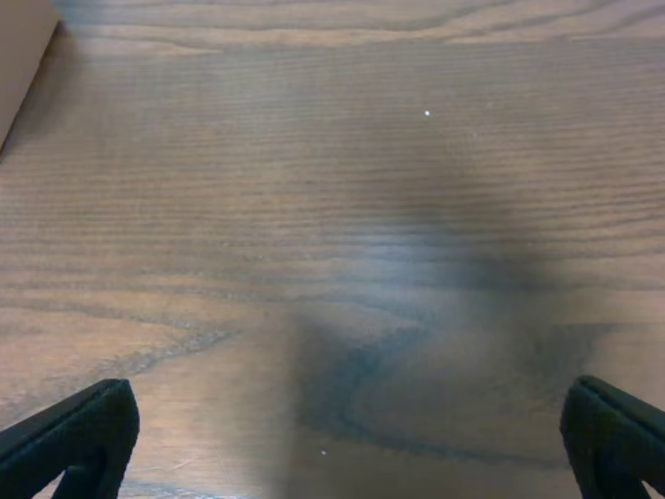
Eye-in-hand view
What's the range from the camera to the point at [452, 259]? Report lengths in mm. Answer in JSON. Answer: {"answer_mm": 204}
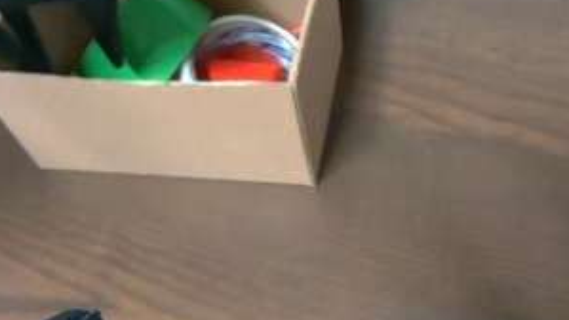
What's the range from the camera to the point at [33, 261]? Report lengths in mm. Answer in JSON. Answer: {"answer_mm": 415}
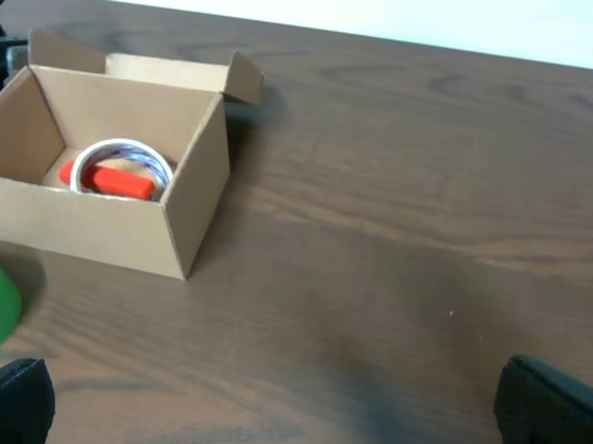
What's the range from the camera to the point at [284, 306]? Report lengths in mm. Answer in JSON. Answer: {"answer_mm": 384}
